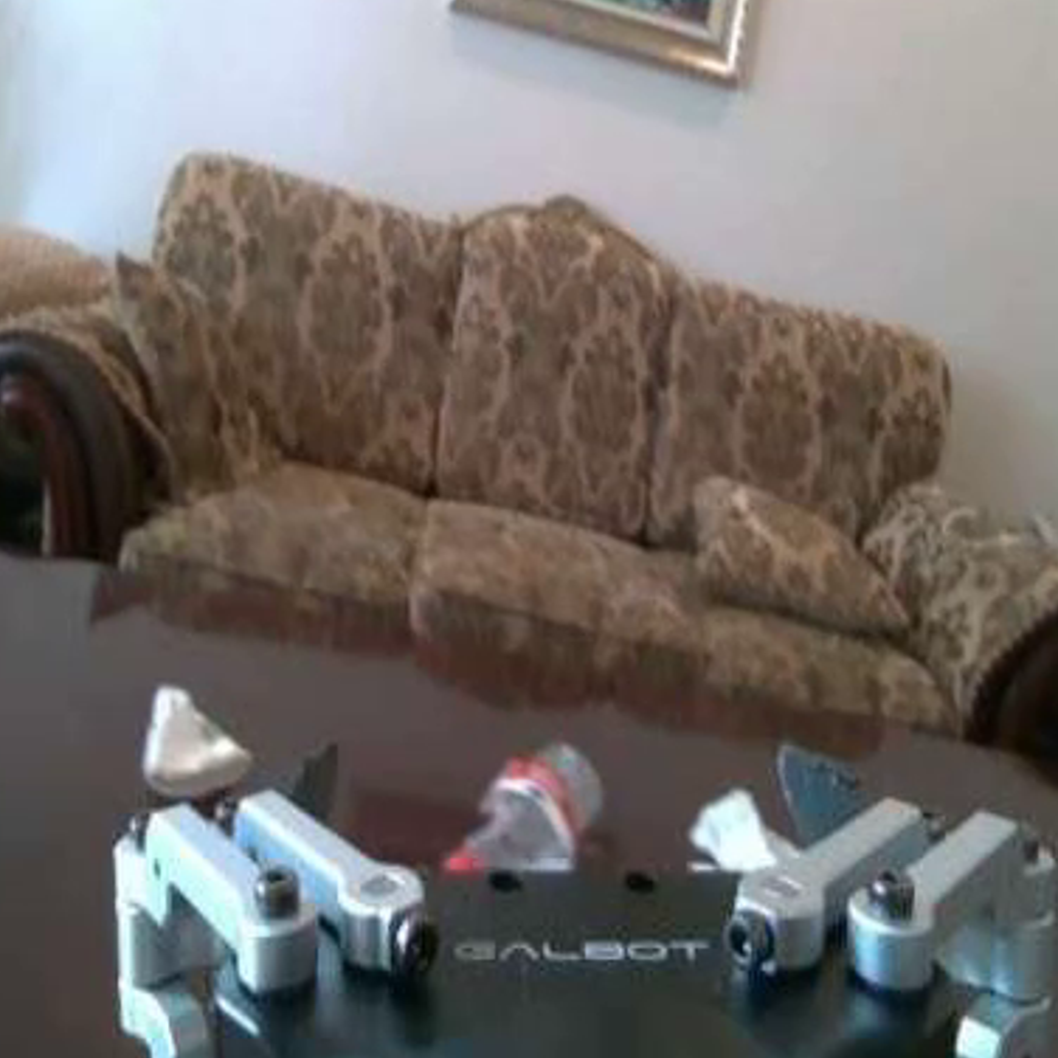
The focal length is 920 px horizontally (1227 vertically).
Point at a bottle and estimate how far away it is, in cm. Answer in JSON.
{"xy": [541, 803], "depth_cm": 86.8}
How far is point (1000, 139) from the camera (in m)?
2.584
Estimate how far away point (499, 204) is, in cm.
255.4
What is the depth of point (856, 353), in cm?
235.0
